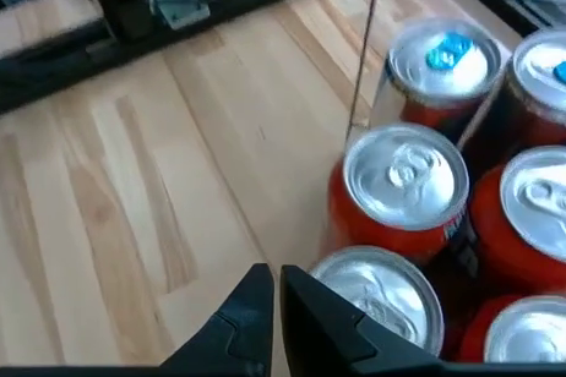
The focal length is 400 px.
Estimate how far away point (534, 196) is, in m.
0.168
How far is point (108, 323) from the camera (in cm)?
33.5
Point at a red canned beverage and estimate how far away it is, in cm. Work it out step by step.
Position in the image: (441, 65)
Endpoints: (385, 66), (487, 91)
Size in pixels = √((487 − 385)² + (91 − 66)²) = 105 px
True size ≈ 4.8 cm
Distance = focal length × true size / size in pixels = 400 × 4.8 / 105 = 18.3 cm
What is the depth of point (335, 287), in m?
0.159
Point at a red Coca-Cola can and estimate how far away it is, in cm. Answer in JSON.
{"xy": [534, 329], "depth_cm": 14.4}
